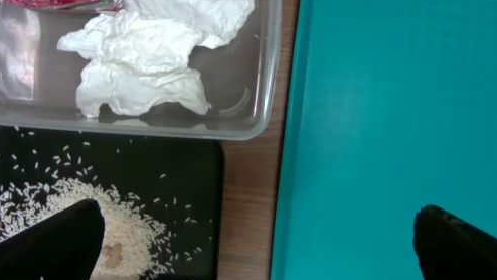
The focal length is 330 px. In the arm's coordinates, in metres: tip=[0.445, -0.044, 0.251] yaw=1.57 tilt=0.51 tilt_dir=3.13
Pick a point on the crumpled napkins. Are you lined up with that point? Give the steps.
Crumpled napkins: at (154, 36)
Where the gripper would land: (258, 146)
Offset right in the image ≈ -0.099 m
Offset up in the image ≈ 0.105 m
Image right, in the arm's axes = (cos(yaw), sin(yaw)) = (cos(1.57), sin(1.57)) = (0.001, 1.000)
Image up, in the arm's axes = (-sin(yaw), cos(yaw)) = (-1.000, 0.001)
Move = offset right * image right + offset up * image up = -0.099 * (0.001, 1.000) + 0.105 * (-1.000, 0.001) = (-0.105, -0.099) m
Target = tip + move = (0.445, -0.044) + (-0.105, -0.099) = (0.340, -0.143) m
Distance to move = sqrt((-0.105)^2 + (-0.099)^2) = 0.144 m
Lined up (within 0.02 m)? 0.144 >= 0.02, so no
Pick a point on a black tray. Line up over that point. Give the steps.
Black tray: at (194, 183)
Where the gripper would land: (258, 146)
Offset right in the image ≈ -0.067 m
Offset up in the image ≈ -0.040 m
Image right, in the arm's axes = (cos(yaw), sin(yaw)) = (cos(1.57), sin(1.57)) = (0.001, 1.000)
Image up, in the arm's axes = (-sin(yaw), cos(yaw)) = (-1.000, 0.001)
Move = offset right * image right + offset up * image up = -0.067 * (0.001, 1.000) + (-0.040) * (-1.000, 0.001) = (0.040, -0.067) m
Target = tip + move = (0.445, -0.044) + (0.040, -0.067) = (0.485, -0.111) m
Distance to move = sqrt(0.040^2 + (-0.067)^2) = 0.078 m
Lined up before the move (within 0.02 m)? 0.078 >= 0.02, so no
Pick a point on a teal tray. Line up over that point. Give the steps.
Teal tray: at (420, 92)
Where the gripper would land: (258, 146)
Offset right in the image ≈ 0.174 m
Offset up in the image ≈ 0.060 m
Image right, in the arm's axes = (cos(yaw), sin(yaw)) = (cos(1.57), sin(1.57)) = (0.001, 1.000)
Image up, in the arm's axes = (-sin(yaw), cos(yaw)) = (-1.000, 0.001)
Move = offset right * image right + offset up * image up = 0.174 * (0.001, 1.000) + 0.060 * (-1.000, 0.001) = (-0.060, 0.174) m
Target = tip + move = (0.445, -0.044) + (-0.060, 0.174) = (0.385, 0.130) m
Distance to move = sqrt((-0.060)^2 + 0.174^2) = 0.184 m
Lined up before the move (within 0.02 m)? 0.184 >= 0.02, so no
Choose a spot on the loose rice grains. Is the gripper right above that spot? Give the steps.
Loose rice grains: at (125, 226)
Where the gripper would land: (258, 146)
Offset right in the image ≈ -0.140 m
Offset up in the image ≈ -0.086 m
Image right, in the arm's axes = (cos(yaw), sin(yaw)) = (cos(1.57), sin(1.57)) = (0.001, 1.000)
Image up, in the arm's axes = (-sin(yaw), cos(yaw)) = (-1.000, 0.001)
Move = offset right * image right + offset up * image up = -0.140 * (0.001, 1.000) + (-0.086) * (-1.000, 0.001) = (0.086, -0.140) m
Target = tip + move = (0.445, -0.044) + (0.086, -0.140) = (0.531, -0.184) m
Distance to move = sqrt(0.086^2 + (-0.140)^2) = 0.164 m
Lined up (within 0.02 m)? 0.164 >= 0.02, so no
